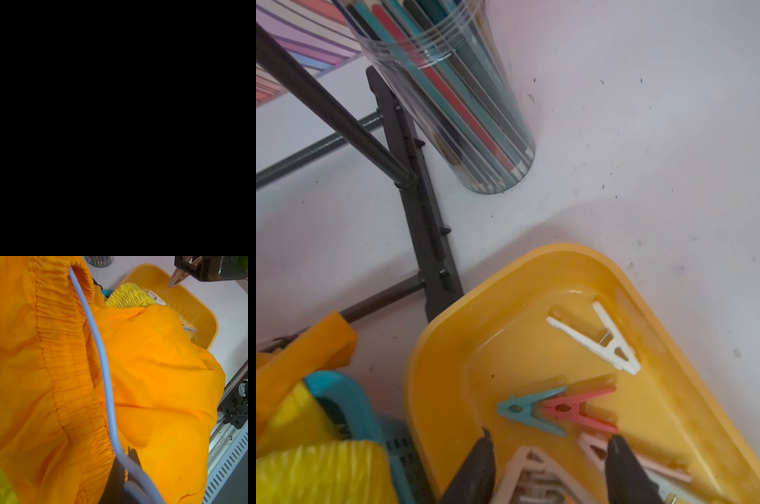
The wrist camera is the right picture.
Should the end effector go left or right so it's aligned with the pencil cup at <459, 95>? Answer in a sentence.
The answer is left.

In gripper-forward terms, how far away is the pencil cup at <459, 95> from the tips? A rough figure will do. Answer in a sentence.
It's 17 centimetres.

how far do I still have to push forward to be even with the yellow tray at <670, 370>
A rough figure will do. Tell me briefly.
Approximately 10 centimetres.

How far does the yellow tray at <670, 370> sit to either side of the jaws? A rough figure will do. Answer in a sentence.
My estimate is 8 centimetres right.

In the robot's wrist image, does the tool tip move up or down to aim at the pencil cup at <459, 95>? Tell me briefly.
Up, in the camera frame.

